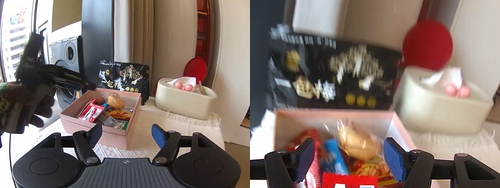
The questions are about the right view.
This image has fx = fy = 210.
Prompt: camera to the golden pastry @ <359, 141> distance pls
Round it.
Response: The distance between the lens and the golden pastry @ <359, 141> is 10 inches.

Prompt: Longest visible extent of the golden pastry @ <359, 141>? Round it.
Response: A ruler laid along the golden pastry @ <359, 141> would read about 3 inches.

